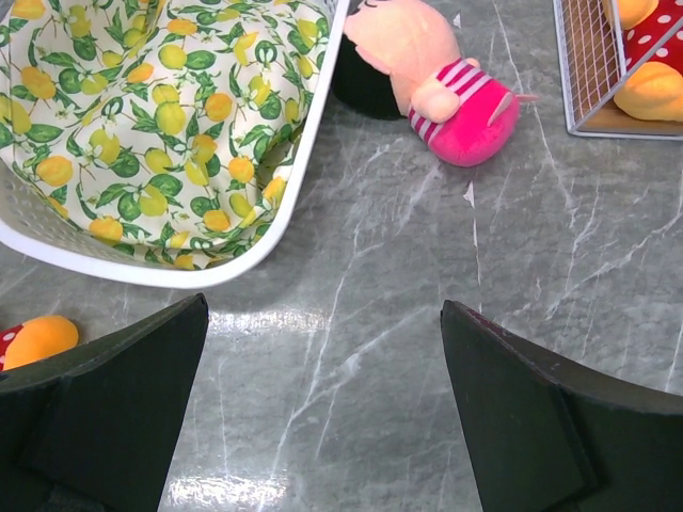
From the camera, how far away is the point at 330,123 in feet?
1.335

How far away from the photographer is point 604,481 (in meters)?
0.061

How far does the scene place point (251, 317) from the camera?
363 mm

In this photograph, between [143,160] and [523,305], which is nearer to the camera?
[143,160]

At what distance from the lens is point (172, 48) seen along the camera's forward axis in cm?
31.9

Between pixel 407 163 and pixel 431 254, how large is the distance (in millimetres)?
91

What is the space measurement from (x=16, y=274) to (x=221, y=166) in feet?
0.701

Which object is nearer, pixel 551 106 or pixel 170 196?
pixel 170 196

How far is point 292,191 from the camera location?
0.296 metres

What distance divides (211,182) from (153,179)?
1.76 inches

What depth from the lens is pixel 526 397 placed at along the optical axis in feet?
0.268

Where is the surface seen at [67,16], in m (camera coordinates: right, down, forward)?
(-0.211, -0.188, 0.321)

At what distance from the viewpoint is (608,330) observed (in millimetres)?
361

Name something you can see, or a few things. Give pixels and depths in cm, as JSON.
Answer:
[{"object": "green-yellow lemon cloth", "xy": [161, 107], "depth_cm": 30.7}, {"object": "white lattice basket", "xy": [140, 272], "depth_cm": 28.1}]

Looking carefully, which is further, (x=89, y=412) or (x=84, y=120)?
(x=84, y=120)

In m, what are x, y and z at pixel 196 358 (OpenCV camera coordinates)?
(-0.049, 0.034, 0.141)

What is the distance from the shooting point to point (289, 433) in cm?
34.1

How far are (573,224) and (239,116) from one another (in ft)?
1.025
